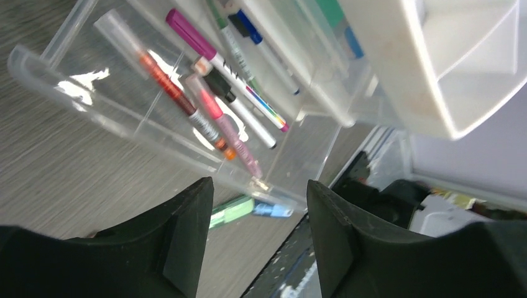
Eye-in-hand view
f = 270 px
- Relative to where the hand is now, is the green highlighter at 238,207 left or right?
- left
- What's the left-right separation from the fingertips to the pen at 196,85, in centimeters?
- 5.0 cm left
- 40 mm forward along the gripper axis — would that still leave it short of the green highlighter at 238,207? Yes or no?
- yes
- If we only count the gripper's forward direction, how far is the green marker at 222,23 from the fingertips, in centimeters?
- 14.3 cm
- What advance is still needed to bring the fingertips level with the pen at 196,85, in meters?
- 0.096 m
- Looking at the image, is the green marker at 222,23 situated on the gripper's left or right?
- left
